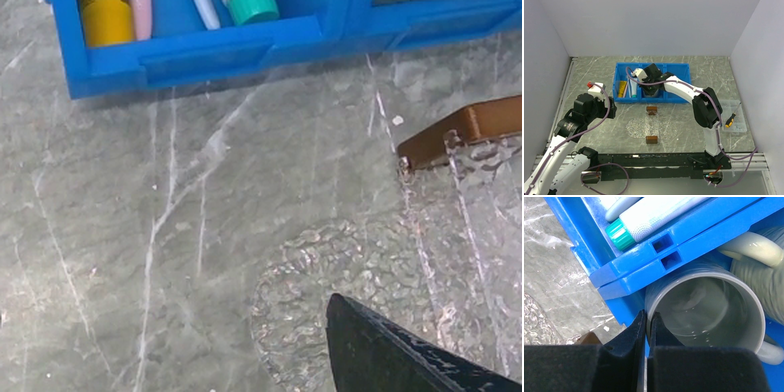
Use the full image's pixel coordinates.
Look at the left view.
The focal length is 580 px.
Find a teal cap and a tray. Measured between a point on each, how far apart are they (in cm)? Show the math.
Teal cap: pixel (253, 4), depth ~ 33.5 cm
Tray: pixel (488, 261), depth ~ 36.7 cm
Gap across the image ~ 21.5 cm
Depth gap = 36.7 - 33.5 = 3.2 cm
Total distance = sqrt(gap across the image**2 + depth gap**2) = sqrt(21.5**2 + 3.2**2) = 21.7 cm
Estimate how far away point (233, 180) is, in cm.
35.7
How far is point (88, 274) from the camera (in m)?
0.339
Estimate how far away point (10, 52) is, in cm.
35.1
